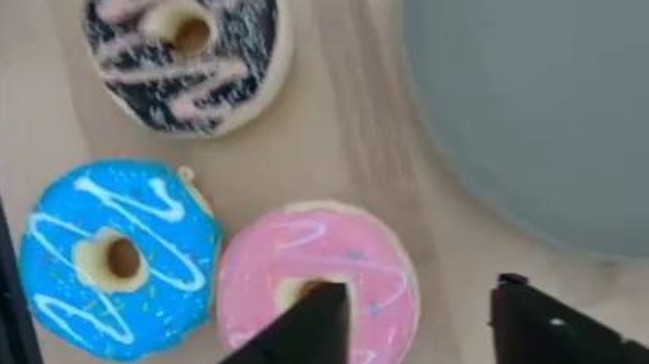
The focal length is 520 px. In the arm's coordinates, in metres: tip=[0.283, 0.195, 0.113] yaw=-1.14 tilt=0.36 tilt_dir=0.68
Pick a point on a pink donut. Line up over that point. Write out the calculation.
Pink donut: at (371, 267)
Going straight down, the gripper lands at: (418, 246)
Gap right in the image ~ -0.016 m
Gap up in the image ~ -0.005 m
Image right, in the arm's axes = (cos(yaw), sin(yaw)) = (cos(-1.14), sin(-1.14)) = (0.418, -0.909)
Image up, in the arm's axes = (-sin(yaw), cos(yaw)) = (0.909, 0.418)
Move = gap right * image right + gap up * image up = -0.016 * (0.418, -0.909) + (-0.005) * (0.909, 0.418) = (-0.011, 0.012) m
Target = tip + move = (0.283, 0.195) + (-0.011, 0.012) = (0.272, 0.207) m
Length of the move = sqrt((-0.011)**2 + 0.012**2) = 0.016 m
Lined up to begin with (within 0.02 m)? 0.016 < 0.02, so yes
